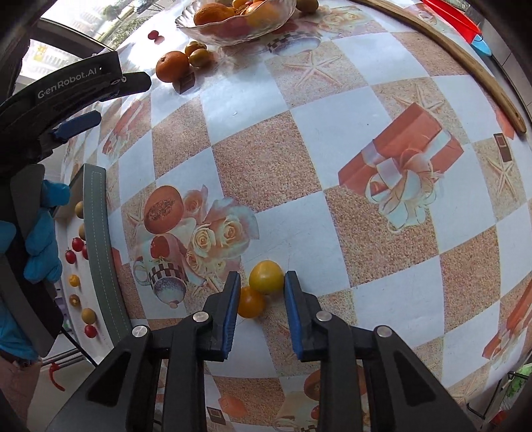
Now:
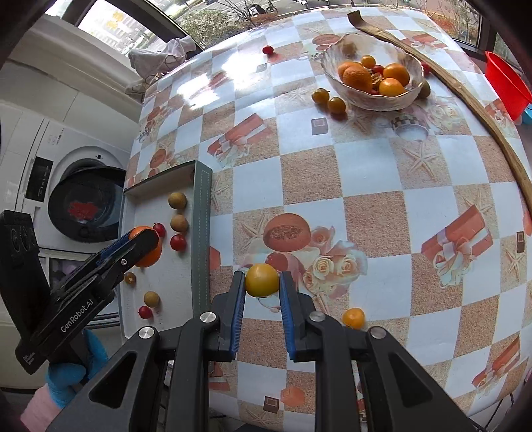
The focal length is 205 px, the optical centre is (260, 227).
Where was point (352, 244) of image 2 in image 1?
[230, 200]
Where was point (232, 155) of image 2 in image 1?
[118, 147]
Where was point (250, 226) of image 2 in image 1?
[133, 215]
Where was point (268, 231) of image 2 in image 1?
[147, 214]
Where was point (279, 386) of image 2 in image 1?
[214, 394]
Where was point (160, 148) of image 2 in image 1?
[75, 163]
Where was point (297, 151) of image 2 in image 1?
[165, 117]
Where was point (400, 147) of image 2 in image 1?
[281, 65]
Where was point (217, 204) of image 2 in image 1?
[110, 201]
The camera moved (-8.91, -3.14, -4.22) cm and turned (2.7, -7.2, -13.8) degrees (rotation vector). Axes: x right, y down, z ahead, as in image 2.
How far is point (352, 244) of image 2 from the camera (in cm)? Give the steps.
In image 1: (230, 200)
Lens distortion: too large to triangulate
Depth ≈ 18.7 cm
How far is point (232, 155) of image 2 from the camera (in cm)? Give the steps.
In image 1: (118, 147)
Lens distortion: too large to triangulate
Depth ≈ 26.7 cm
